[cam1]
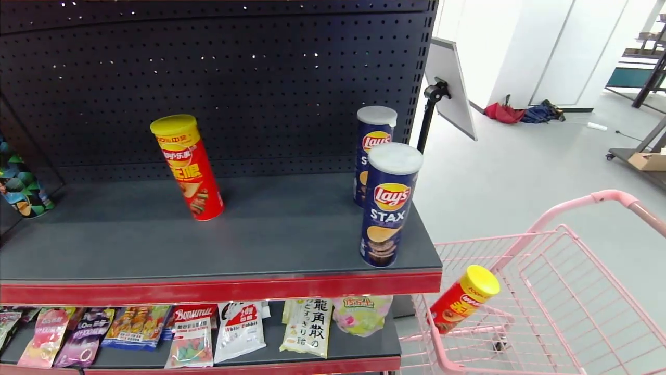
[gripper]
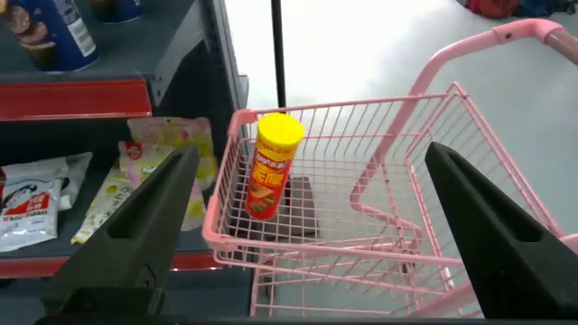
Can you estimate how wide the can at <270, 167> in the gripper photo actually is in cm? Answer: 6.1
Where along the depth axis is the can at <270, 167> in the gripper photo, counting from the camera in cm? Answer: 45.9
